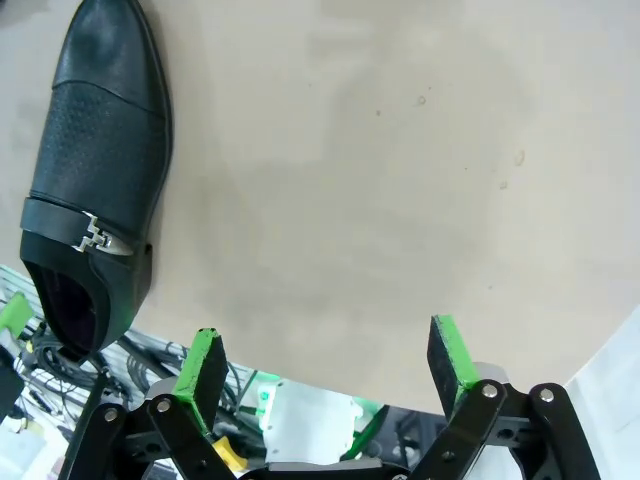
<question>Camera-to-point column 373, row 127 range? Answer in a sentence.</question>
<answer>It's roughly 21.4cm from the lens.</answer>
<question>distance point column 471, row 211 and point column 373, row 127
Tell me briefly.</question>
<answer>Estimated: 9.0cm.</answer>
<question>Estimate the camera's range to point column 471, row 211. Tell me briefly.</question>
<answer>About 23.6cm from the camera.</answer>
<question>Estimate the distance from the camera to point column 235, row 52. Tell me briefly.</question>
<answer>Roughly 19.5cm.</answer>
